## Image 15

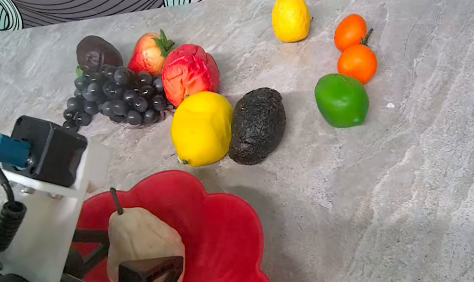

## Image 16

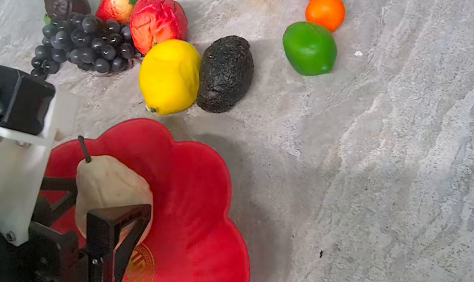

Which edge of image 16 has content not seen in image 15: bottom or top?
bottom
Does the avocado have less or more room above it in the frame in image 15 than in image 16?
more
